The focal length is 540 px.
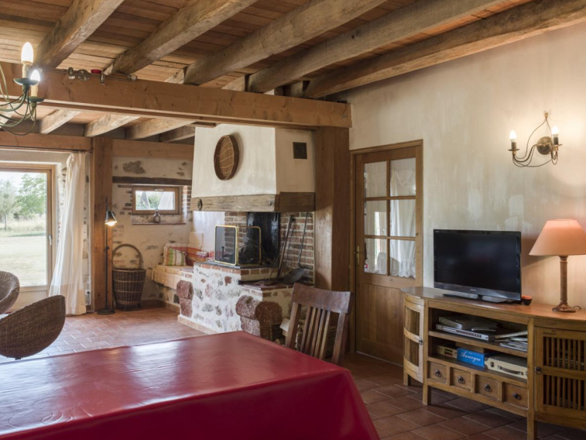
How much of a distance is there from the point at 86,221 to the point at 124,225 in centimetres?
53

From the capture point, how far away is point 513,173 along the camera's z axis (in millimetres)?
3863

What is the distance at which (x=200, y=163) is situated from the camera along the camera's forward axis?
6.28m

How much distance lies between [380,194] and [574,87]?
1.79 metres

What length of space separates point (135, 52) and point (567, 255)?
3.08 metres

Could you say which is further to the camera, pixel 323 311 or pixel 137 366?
pixel 323 311

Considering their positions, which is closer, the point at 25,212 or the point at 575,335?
the point at 575,335

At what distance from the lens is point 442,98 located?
14.2 ft

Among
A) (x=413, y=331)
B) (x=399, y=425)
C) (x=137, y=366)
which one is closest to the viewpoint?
(x=137, y=366)

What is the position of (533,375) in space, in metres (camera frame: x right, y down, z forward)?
(1.41, 0.91, 3.28)

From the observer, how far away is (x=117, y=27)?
11.1 ft

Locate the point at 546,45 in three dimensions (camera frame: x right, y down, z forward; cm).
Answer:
(167, -115, 370)

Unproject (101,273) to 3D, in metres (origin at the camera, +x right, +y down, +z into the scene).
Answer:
(-2.64, 0.73, 7.23)

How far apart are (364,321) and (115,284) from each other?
3.84 metres

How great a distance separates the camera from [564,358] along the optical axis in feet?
10.5

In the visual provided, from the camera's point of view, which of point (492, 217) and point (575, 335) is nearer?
point (575, 335)

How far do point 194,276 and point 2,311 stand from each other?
2.08 metres

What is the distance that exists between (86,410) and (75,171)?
5845 mm

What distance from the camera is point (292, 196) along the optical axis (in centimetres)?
493

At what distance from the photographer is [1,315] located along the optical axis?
480cm

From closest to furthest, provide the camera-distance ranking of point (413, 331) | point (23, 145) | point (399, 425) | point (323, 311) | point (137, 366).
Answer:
point (137, 366) < point (323, 311) < point (399, 425) < point (413, 331) < point (23, 145)

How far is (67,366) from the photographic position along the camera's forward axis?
2.24 metres

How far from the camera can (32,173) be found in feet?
23.7
